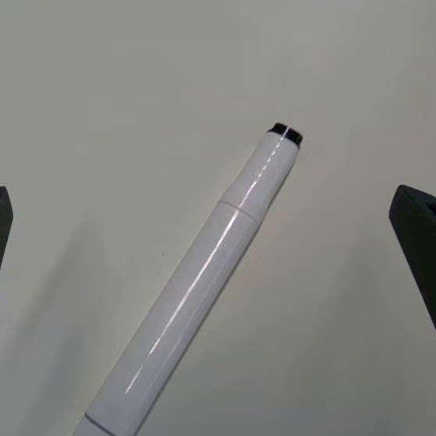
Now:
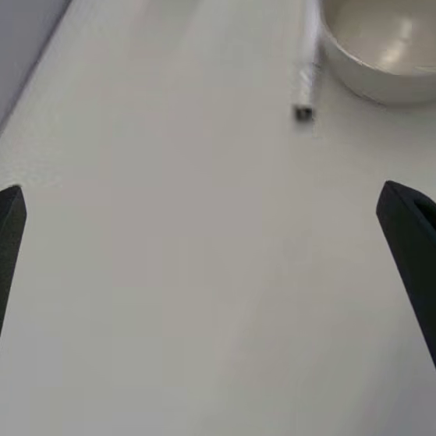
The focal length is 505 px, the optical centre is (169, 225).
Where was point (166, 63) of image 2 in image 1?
out of view
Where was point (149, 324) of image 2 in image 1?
[264, 317]
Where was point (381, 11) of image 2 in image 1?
out of view
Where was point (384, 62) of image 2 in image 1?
out of view
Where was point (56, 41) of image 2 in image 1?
out of view
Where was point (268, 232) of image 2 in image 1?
out of view
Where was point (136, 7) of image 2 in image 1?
out of view
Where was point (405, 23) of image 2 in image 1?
out of view
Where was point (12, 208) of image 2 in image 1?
on the gripper
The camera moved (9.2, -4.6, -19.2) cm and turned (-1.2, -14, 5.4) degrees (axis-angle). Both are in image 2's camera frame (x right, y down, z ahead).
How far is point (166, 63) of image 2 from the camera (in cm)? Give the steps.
Match in image 1: out of view, so can't triangulate
Depth ≈ 40.4 cm
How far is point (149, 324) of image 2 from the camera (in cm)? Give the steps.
Match in image 1: (264, 317)
Lens distortion: small
With the camera's turn undone = (264, 317) rotated by (1.2, 14, -5.4) degrees = (409, 297)
Parallax in x = 409 - 149 = 260 px
Pixels from centre = 409 - 169 = 240 px
Depth = (focal length · move right - pixels from centre · move ahead) / parallax = (505 · 9.2 - 240 · (-19.2)) / 260 = (4646 - (-4608)) / 260 = 9254 / 260 = 35.6 cm
